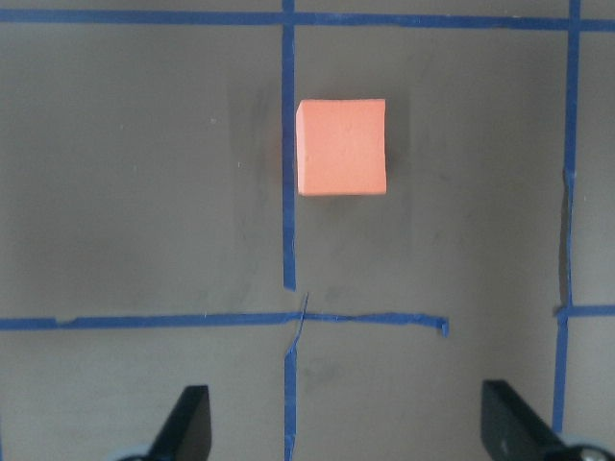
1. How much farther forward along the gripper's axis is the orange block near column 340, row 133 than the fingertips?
15.2 cm
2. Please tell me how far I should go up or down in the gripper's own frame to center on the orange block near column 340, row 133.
10.9 cm up
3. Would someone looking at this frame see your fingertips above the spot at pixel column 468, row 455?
yes
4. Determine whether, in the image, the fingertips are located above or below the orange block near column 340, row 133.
below
